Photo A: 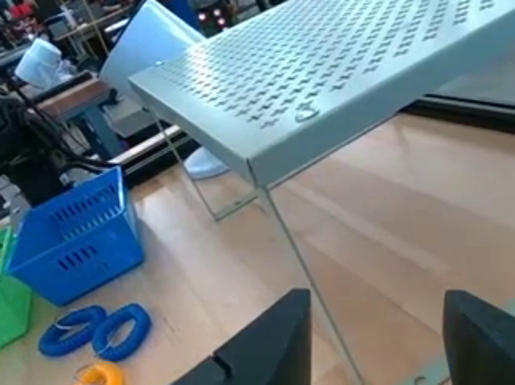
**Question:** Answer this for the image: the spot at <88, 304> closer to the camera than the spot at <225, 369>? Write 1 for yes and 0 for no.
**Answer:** 0

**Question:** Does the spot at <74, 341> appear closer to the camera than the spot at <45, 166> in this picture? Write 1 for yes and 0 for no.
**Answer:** 1

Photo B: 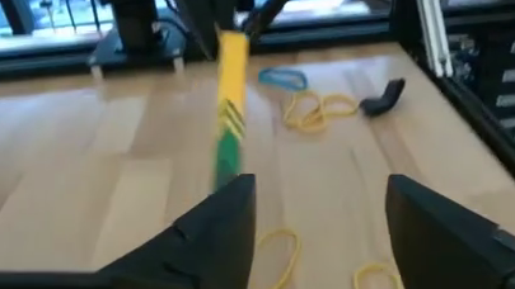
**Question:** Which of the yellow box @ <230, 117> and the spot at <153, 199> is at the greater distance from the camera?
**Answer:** spot at <153, 199>

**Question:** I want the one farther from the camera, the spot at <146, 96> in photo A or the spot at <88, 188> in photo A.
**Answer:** spot at <88, 188> in photo A

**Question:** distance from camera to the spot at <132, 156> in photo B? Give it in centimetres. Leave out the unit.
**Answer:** 40.1

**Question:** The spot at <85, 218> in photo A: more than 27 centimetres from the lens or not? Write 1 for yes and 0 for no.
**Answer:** 1

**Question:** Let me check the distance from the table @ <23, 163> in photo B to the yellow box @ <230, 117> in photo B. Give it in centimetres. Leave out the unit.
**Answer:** 33.2

